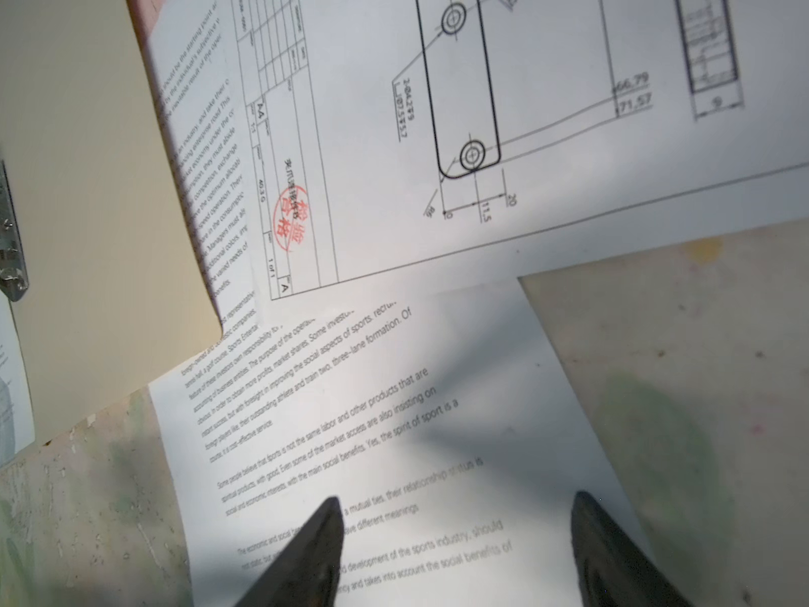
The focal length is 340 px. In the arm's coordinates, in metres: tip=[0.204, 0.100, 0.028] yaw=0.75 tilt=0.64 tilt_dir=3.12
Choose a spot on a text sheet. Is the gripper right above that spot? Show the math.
Text sheet: at (431, 420)
Where the gripper would land: (470, 482)
Offset right in the picture ≈ -0.013 m
Offset up in the picture ≈ 0.017 m
Picture right, in the arm's axes = (cos(yaw), sin(yaw)) = (cos(0.75), sin(0.75)) = (0.732, 0.682)
Picture up, in the arm's axes = (-sin(yaw), cos(yaw)) = (-0.682, 0.732)
Move = offset right * picture right + offset up * picture up = -0.013 * (0.732, 0.682) + 0.017 * (-0.682, 0.732) = (-0.021, 0.004) m
Target = tip + move = (0.204, 0.100) + (-0.021, 0.004) = (0.183, 0.104) m
Distance to move = sqrt((-0.021)^2 + 0.004^2) = 0.021 m
Lined up (within 0.02 m)? 0.021 >= 0.02, so no
